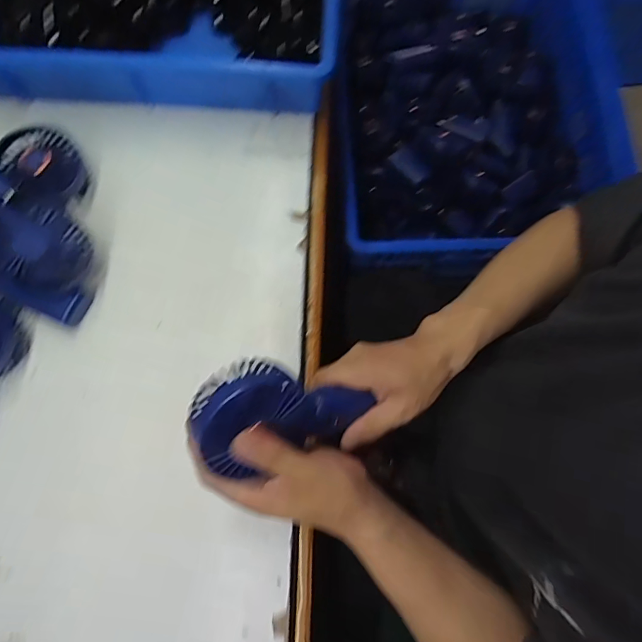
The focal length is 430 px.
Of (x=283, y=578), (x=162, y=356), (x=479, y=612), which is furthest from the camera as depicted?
(x=162, y=356)

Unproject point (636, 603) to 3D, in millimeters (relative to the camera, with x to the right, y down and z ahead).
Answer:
(167, 150, 229)

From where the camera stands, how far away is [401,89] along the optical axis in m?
0.80

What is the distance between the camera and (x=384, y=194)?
793 millimetres

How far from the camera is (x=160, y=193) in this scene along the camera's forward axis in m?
0.53

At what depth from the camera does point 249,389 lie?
0.29 metres

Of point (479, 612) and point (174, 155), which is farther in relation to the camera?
point (174, 155)

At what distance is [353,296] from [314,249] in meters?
0.12

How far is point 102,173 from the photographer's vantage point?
522 millimetres

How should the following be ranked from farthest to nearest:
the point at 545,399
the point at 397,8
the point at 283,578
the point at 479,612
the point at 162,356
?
the point at 397,8
the point at 162,356
the point at 283,578
the point at 479,612
the point at 545,399

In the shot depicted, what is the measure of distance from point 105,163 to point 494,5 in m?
0.90

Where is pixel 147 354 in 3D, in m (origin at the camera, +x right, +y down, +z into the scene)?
(-0.180, 0.035, 0.448)

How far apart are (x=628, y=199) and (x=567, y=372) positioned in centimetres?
17.0

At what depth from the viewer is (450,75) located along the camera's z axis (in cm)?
79.7

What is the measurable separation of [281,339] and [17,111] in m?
0.43

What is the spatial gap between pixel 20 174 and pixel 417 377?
1.468ft

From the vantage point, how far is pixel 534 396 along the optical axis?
1.014 ft

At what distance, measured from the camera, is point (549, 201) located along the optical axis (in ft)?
2.48

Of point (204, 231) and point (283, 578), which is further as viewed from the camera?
point (204, 231)

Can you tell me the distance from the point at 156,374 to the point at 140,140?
287mm

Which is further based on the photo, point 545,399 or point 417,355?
point 417,355

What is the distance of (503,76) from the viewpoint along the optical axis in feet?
2.71

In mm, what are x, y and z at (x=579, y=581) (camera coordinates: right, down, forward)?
(159, 161, 266)
